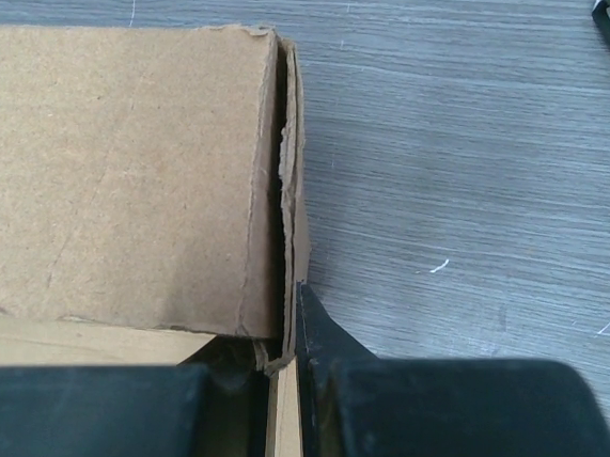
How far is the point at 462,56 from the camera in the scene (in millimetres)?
244

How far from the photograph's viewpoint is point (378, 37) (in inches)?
9.95

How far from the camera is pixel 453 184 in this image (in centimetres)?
24.2

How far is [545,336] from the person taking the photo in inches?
9.04

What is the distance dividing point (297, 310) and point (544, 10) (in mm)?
232

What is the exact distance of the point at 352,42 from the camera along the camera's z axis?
255 mm

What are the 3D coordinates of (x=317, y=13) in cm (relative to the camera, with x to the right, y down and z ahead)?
(0.8, -13.2, 26.0)

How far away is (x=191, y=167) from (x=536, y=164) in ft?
0.687

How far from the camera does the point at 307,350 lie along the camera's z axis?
0.278ft

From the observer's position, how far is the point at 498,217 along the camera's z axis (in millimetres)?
237

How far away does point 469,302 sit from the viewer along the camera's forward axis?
0.778ft

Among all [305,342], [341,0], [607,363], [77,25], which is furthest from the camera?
[77,25]

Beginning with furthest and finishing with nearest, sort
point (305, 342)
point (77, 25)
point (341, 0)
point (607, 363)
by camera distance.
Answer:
1. point (77, 25)
2. point (341, 0)
3. point (607, 363)
4. point (305, 342)

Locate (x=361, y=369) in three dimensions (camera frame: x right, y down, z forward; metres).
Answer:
(0.005, 0.012, 0.035)

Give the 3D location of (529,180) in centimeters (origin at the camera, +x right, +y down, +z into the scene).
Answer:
(12.4, -2.6, 23.5)

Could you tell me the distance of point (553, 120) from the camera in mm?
234

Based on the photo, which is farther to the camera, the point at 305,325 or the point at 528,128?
the point at 528,128

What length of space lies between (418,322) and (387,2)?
0.190 m

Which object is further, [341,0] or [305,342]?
[341,0]

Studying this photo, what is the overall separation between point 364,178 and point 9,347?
0.820ft

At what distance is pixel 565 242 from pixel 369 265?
106 millimetres

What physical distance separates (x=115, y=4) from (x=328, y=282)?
9.36 inches

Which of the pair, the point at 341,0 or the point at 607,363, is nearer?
the point at 607,363
